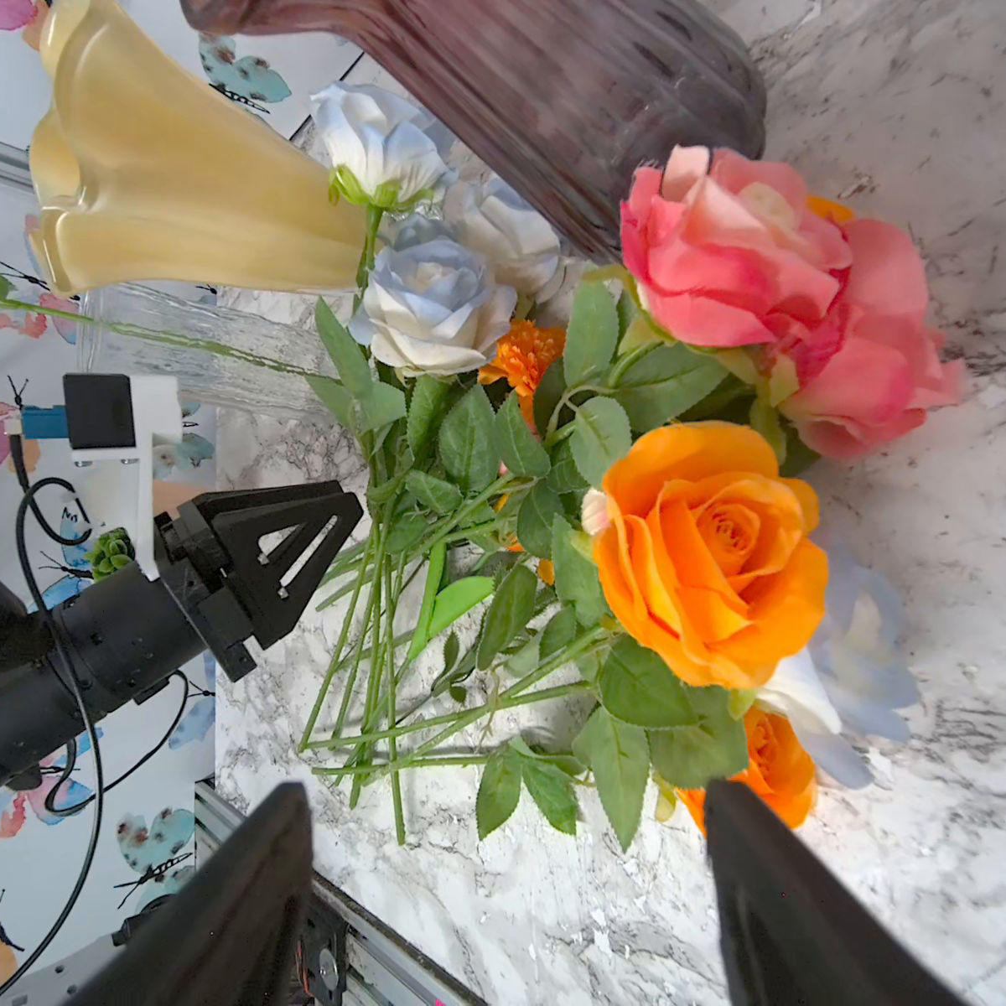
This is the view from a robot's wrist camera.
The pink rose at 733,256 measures 7.0 cm across.
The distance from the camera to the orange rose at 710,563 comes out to 16.5 cm.
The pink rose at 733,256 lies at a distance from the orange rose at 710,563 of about 8.6 cm.
